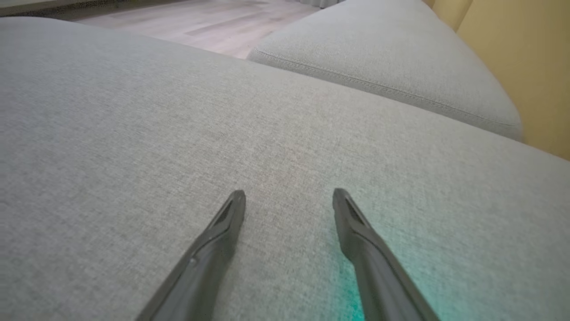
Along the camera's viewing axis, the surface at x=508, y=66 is 0.522 m out.
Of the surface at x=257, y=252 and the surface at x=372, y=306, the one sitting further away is the surface at x=257, y=252.
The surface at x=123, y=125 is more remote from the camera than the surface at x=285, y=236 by 0.038 m.
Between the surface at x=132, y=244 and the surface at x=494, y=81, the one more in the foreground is the surface at x=132, y=244.
